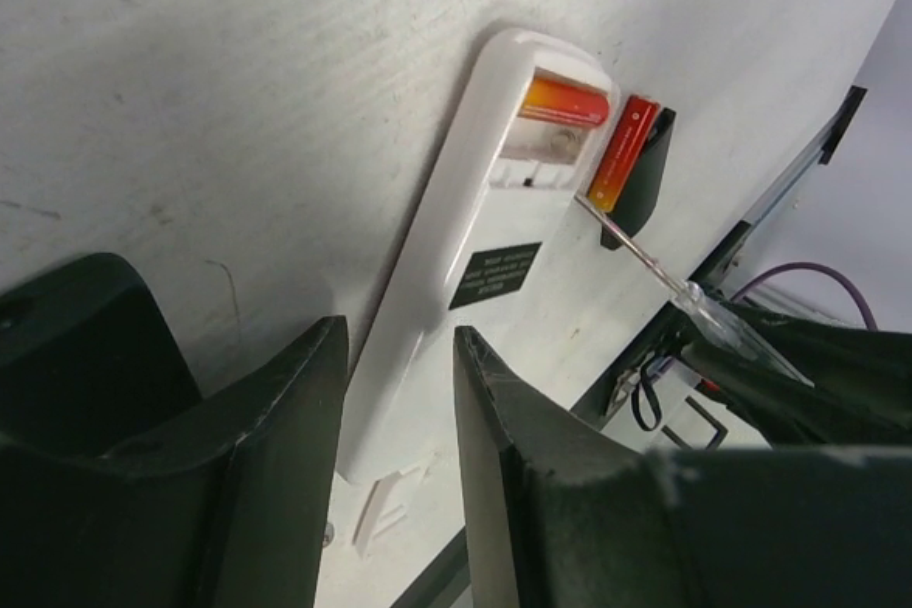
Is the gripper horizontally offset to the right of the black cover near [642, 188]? No
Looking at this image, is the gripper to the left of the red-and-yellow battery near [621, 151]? Yes
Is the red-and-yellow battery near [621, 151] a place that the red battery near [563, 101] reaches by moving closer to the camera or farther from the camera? Farther
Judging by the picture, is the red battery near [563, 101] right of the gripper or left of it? Right
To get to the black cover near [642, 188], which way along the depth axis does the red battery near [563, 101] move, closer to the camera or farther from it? Farther
